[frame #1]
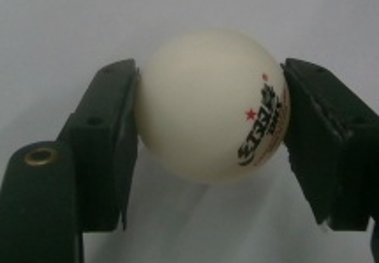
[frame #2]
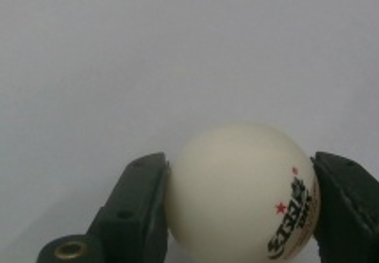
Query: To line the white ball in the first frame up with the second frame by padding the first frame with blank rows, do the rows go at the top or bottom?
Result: Top
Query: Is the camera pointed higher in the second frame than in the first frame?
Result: Yes
